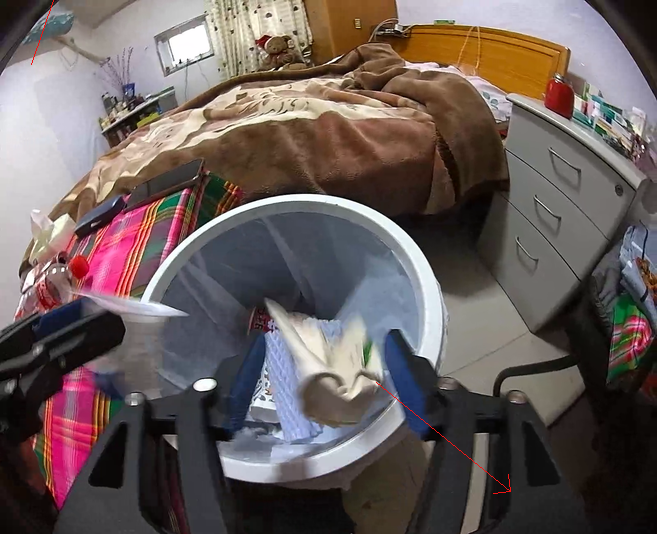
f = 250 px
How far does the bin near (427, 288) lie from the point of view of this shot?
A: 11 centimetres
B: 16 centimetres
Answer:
B
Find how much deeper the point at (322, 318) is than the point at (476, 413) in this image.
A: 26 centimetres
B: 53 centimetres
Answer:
A
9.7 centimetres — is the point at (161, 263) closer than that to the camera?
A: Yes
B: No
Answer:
B
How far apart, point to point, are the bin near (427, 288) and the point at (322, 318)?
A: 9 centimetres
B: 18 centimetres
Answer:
B
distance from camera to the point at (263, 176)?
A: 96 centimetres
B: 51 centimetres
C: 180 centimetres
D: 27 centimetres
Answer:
B
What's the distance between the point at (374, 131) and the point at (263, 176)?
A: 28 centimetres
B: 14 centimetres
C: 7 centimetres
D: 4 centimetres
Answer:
A
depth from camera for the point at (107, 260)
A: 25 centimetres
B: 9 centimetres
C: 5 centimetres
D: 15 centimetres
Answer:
A
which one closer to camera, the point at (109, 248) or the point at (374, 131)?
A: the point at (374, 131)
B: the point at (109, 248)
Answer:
B
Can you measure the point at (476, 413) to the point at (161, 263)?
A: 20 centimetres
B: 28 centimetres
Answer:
B
